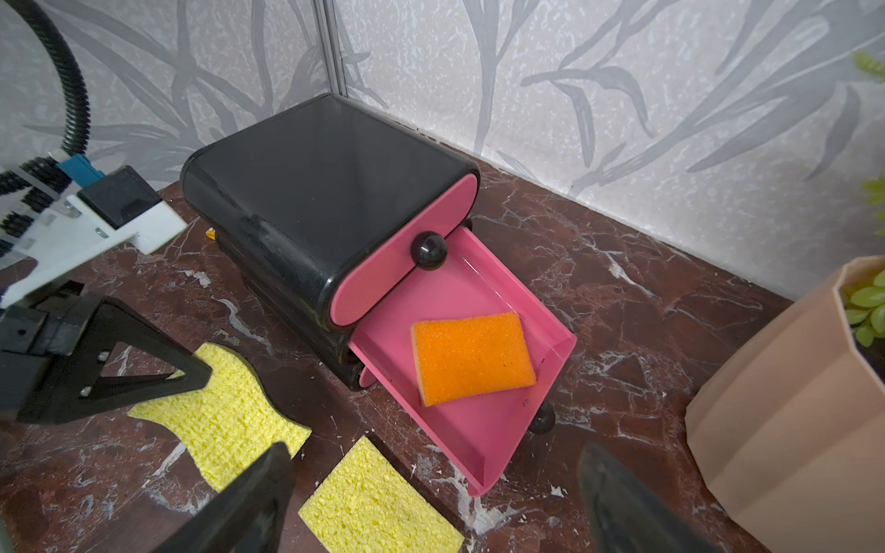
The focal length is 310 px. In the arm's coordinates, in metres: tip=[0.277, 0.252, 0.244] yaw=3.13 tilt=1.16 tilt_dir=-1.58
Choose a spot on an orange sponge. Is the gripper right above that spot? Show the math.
Orange sponge: pixel (471, 351)
Going straight down, the gripper lands at: (432, 520)
Offset right in the image ≈ 0.038 m
Offset up in the image ≈ 0.120 m
Image right, in the arm's axes = (cos(yaw), sin(yaw)) = (cos(3.13), sin(3.13)) = (-1.000, 0.012)
Image up, in the arm's axes = (-sin(yaw), cos(yaw)) = (-0.012, -1.000)
Move = offset right · image right + offset up · image up = 0.038 · (-1.000, 0.012) + 0.120 · (-0.012, -1.000) = (-0.039, -0.120) m
Target = tip + move = (0.277, 0.252) + (-0.039, -0.120) = (0.238, 0.132) m
Distance to move = √((-0.039)² + (-0.120)²) = 0.126 m
Lined up (within 0.02 m)? 0.126 ≥ 0.02, so no
